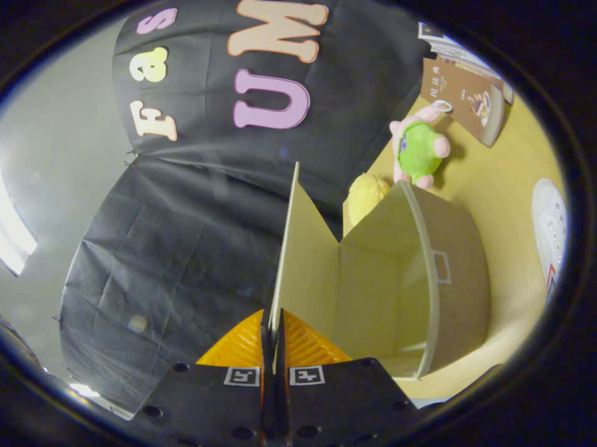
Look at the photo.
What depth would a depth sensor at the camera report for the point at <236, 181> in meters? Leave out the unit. 1.035
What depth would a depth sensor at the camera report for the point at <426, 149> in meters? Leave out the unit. 0.303
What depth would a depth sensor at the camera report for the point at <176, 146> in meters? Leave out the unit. 0.917
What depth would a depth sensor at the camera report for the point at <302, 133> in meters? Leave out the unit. 0.780
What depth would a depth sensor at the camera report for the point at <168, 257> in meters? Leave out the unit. 0.784
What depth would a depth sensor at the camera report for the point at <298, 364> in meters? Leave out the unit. 0.074
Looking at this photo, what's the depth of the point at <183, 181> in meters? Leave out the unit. 0.985
